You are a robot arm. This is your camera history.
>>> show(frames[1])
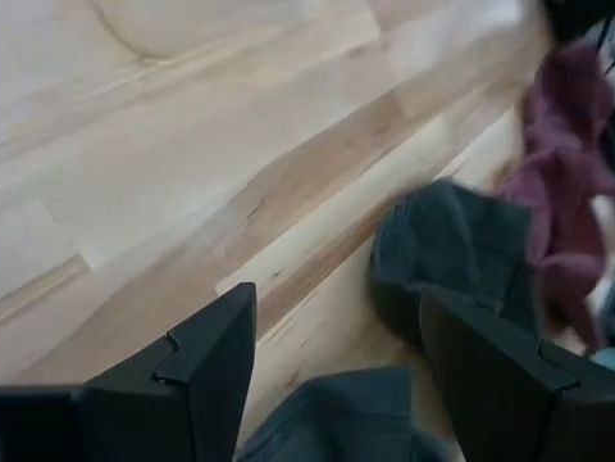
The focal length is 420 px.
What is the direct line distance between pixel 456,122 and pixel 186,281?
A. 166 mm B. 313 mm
B. 313 mm
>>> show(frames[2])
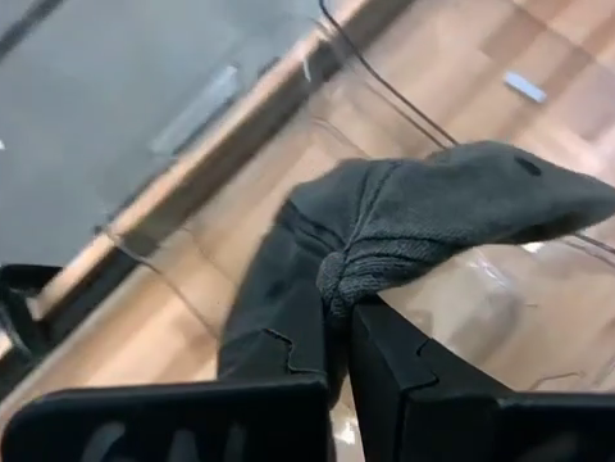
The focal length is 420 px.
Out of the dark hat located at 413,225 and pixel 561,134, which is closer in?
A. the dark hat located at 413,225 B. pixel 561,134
A. the dark hat located at 413,225
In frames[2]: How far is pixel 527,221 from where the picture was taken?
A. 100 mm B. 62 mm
A. 100 mm
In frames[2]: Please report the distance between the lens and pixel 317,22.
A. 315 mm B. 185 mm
A. 315 mm
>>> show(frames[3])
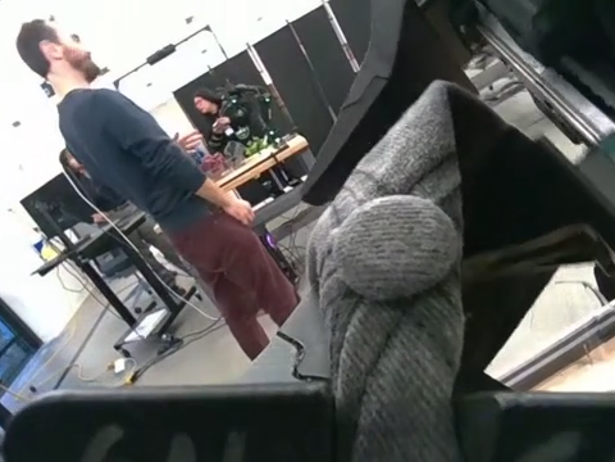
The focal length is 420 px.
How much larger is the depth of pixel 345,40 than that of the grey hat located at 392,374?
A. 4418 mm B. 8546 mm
A. 4418 mm
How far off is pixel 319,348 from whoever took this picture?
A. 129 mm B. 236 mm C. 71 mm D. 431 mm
C. 71 mm
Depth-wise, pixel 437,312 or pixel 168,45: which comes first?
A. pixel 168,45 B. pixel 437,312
B. pixel 437,312
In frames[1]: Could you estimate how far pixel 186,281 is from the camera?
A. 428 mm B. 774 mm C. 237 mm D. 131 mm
C. 237 mm
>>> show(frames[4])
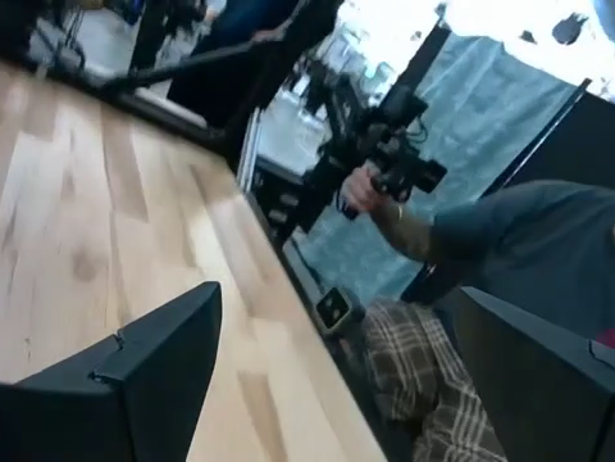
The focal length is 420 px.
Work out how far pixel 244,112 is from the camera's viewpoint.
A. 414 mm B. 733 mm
B. 733 mm
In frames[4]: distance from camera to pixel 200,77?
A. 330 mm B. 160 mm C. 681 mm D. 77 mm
C. 681 mm
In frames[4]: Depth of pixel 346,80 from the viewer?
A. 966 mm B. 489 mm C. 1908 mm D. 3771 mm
A. 966 mm
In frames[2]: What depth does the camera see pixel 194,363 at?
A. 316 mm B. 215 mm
A. 316 mm
